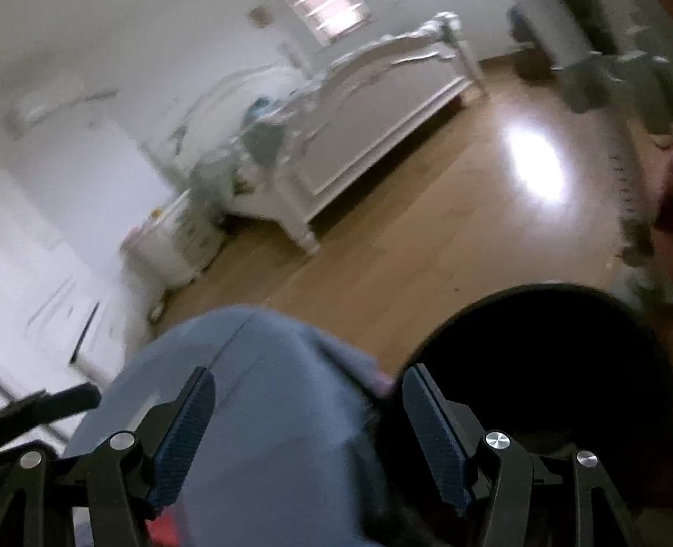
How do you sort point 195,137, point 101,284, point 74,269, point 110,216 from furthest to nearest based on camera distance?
point 195,137 → point 110,216 → point 101,284 → point 74,269

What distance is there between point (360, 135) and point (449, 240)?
854mm

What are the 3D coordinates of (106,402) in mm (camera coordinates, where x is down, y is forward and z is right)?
(200, 411, -356)

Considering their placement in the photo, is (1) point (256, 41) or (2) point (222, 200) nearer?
(2) point (222, 200)

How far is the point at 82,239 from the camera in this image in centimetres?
207.9

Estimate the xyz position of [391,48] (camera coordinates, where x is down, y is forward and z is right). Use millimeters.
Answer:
(-1346, 1687, 360)

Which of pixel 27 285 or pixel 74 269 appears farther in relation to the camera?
pixel 74 269

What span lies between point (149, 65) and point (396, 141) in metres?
2.710

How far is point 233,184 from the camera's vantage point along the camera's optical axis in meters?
2.059

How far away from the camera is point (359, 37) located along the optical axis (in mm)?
3216

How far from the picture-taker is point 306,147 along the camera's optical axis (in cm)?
156.9

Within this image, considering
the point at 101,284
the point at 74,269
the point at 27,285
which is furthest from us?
the point at 101,284

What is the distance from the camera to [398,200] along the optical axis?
65.30 inches

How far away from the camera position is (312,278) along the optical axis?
155.1 cm

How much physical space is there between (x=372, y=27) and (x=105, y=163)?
3142 millimetres

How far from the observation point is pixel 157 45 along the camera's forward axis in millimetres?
2570

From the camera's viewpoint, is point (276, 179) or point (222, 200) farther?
point (222, 200)

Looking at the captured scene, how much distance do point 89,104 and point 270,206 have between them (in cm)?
250.6

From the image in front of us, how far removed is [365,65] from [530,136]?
3.120 feet

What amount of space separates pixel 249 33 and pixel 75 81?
6.350 feet

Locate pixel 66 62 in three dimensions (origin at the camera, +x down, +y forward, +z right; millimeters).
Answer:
(-2211, 2062, -2610)

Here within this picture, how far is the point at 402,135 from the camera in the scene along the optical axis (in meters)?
1.877

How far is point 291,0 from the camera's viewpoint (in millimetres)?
2980
